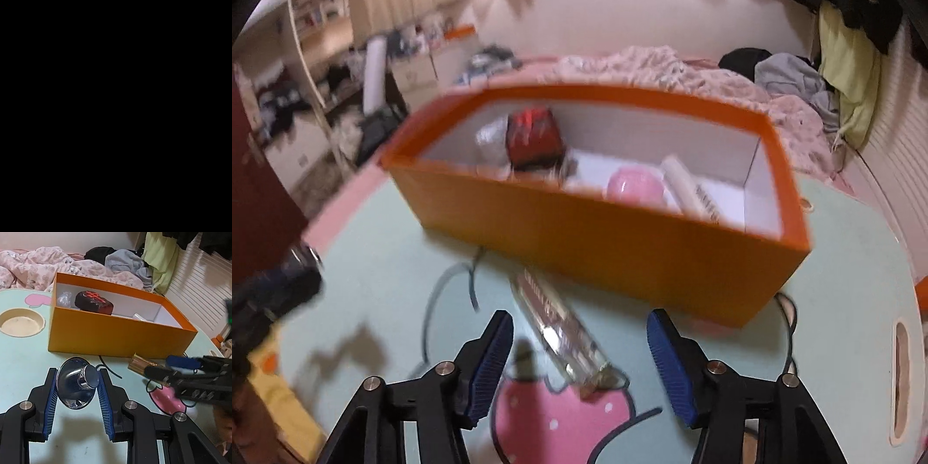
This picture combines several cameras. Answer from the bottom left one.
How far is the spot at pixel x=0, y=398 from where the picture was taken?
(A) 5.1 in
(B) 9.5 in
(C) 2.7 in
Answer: A
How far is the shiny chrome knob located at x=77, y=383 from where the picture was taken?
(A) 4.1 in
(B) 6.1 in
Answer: A
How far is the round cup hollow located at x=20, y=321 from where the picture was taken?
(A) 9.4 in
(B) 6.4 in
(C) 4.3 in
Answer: A
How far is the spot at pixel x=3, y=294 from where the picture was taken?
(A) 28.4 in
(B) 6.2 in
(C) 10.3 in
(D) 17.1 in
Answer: C
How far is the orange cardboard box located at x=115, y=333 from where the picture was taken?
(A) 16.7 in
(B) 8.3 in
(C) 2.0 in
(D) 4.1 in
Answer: B
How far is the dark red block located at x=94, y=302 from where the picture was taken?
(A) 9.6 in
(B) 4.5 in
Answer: A
